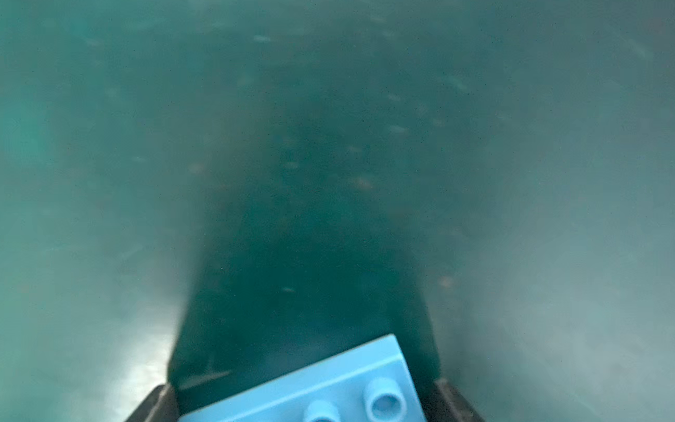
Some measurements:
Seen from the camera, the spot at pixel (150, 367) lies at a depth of 3 in.
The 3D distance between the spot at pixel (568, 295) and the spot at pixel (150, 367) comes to 4 in.
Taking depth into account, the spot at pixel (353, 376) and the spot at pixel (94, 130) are 3 in apart.
